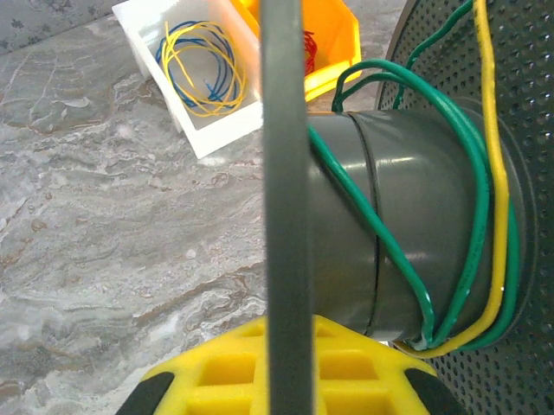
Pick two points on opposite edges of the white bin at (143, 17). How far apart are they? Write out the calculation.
Actual span: about 12.1 cm
Opposite edges: (156, 82), (252, 32)
Span in pixels = sqrt((252 - 156)^2 + (82 - 32)^2) = 108 px
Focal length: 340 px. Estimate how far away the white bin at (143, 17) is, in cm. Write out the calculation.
Depth = focal length * actual span / span in pixels = 340 * 12.1 / 108 = 38.1 cm
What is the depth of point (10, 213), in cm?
36.5
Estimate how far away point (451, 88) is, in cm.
13.6
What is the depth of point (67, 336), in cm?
33.9
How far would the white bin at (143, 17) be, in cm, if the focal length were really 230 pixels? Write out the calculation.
Depth = focal length * actual span / span in pixels = 230 * 12.1 / 108 = 25.8 cm
